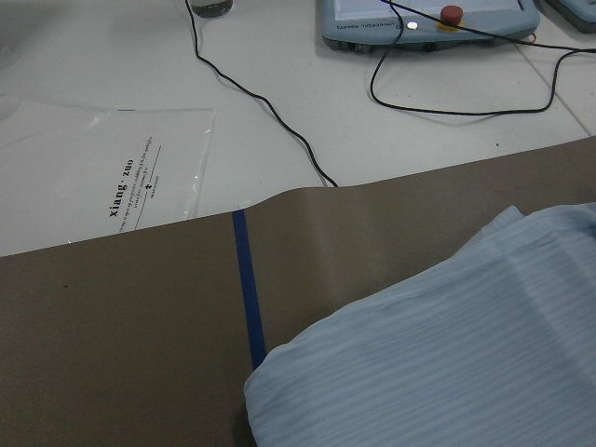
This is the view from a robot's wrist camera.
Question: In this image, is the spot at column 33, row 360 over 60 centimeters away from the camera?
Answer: No

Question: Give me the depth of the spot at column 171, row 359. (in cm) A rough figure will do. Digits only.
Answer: 28

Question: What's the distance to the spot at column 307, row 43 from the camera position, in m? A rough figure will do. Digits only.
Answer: 0.65

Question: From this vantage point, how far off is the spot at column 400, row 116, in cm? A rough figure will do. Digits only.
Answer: 54

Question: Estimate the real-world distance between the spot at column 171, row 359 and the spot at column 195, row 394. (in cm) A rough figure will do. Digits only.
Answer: 3

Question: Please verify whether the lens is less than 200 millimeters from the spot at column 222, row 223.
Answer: No

